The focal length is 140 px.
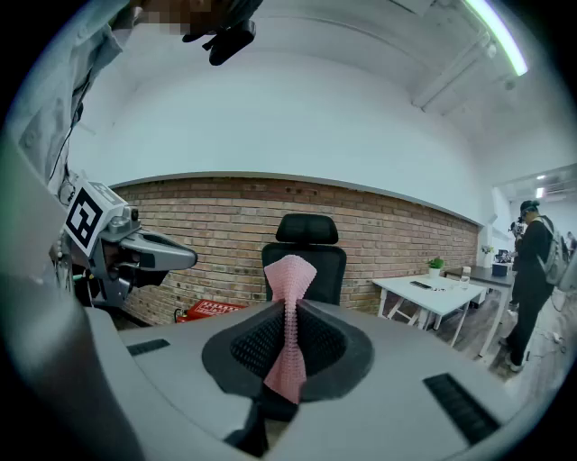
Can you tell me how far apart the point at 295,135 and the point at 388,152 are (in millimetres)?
759

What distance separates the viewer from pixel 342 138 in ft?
2.808

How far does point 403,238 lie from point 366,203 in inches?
18.91

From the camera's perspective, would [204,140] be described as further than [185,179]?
No

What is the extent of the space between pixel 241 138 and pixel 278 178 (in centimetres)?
39.6

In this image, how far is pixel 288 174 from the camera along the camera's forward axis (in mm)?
827

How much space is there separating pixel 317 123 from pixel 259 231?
0.909 m

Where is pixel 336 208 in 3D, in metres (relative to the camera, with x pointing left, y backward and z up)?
(-0.346, -0.975, 0.169)

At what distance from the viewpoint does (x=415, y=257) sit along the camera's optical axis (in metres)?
0.993

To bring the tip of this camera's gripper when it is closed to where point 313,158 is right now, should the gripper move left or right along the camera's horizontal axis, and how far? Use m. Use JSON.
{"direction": "right", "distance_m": 0.161}

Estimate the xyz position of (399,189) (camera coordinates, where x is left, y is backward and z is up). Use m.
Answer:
(-0.846, -0.863, 0.322)

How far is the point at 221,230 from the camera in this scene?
0.930m

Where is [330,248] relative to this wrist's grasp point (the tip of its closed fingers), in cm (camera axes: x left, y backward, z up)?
(-27.1, -76.5, -5.8)

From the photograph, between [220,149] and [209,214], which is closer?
[220,149]

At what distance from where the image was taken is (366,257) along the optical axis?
970mm

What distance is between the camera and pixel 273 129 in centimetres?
82.6

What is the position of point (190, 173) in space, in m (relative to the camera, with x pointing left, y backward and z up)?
(0.715, -0.813, 0.418)

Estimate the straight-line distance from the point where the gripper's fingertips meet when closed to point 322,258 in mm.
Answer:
776

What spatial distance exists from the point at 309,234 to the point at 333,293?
1.329ft

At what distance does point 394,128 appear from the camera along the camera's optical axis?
0.900 meters

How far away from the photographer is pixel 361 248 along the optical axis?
3.186 feet

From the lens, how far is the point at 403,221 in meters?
1.001

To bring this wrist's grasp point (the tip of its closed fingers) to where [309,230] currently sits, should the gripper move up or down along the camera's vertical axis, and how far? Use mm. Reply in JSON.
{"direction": "up", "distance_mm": 54}

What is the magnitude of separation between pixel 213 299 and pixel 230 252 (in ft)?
1.320
